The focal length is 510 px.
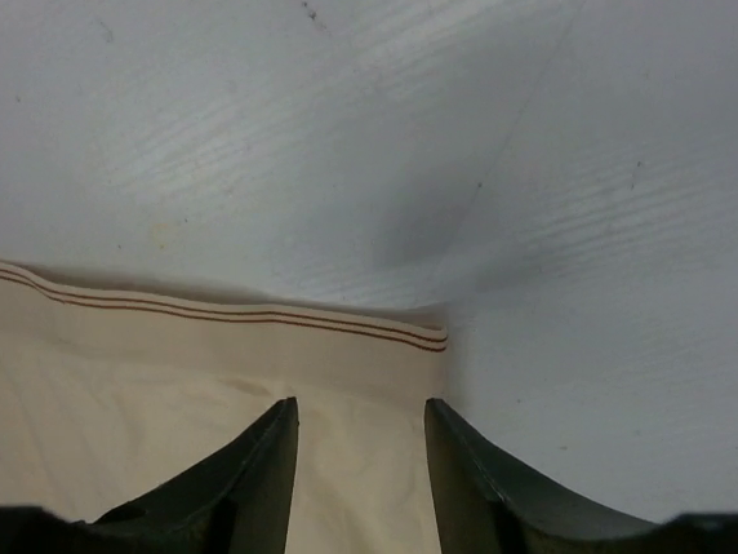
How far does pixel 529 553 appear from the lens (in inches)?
2.39

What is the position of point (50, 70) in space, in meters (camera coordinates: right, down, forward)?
(-0.120, -0.078, 0.187)

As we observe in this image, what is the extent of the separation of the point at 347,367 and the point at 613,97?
0.145 metres

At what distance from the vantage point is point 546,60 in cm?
15.2

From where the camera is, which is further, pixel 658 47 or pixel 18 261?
pixel 18 261

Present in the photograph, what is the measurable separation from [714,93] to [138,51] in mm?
187

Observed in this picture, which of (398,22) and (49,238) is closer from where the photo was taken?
(398,22)

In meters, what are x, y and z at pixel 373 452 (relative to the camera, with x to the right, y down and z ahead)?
(0.002, 0.085, 0.246)

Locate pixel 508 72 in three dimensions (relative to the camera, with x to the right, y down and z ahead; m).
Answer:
(0.043, -0.063, 0.156)

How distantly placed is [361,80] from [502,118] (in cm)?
4.7

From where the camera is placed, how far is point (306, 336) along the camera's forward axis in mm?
221

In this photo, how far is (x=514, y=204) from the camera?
6.89 inches

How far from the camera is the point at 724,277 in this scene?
0.563ft

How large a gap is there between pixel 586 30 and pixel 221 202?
13.9 cm

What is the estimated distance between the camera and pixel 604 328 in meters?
0.190

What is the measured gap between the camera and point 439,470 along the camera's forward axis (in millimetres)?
116

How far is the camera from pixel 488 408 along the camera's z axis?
21.9cm

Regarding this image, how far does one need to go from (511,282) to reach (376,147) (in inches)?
2.76

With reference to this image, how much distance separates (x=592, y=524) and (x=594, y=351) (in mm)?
145

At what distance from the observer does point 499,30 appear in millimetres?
151
